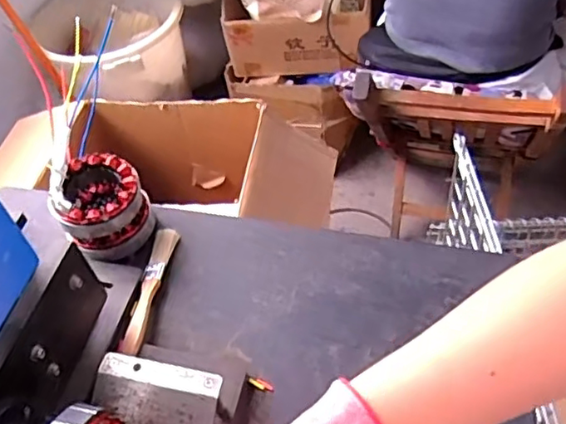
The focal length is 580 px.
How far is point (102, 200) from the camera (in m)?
0.56
